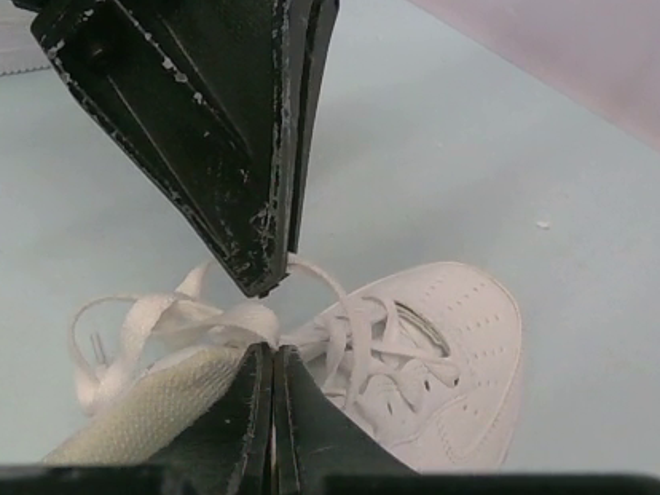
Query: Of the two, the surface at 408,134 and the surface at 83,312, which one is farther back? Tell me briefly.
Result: Looks like the surface at 408,134.
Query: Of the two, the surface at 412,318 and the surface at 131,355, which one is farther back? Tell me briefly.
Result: Looks like the surface at 412,318.
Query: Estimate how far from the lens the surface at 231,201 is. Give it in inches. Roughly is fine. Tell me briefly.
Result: Approximately 6 inches.
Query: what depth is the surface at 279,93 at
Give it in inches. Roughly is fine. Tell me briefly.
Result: 6 inches from the camera.
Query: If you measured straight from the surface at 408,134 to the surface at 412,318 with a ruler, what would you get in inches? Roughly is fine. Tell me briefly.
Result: About 9 inches, straight-line.
